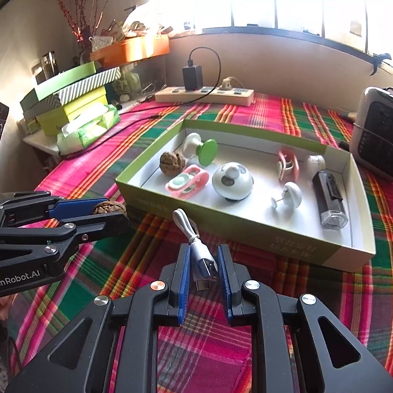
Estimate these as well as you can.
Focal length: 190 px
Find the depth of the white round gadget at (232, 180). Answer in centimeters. around 17.6 centimeters
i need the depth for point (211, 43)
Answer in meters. around 0.448 meters
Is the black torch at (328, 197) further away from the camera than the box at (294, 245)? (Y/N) Y
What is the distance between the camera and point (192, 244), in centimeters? around 11.9 centimeters
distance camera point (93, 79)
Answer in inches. around 14.0 inches
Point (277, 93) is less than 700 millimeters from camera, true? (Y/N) Y
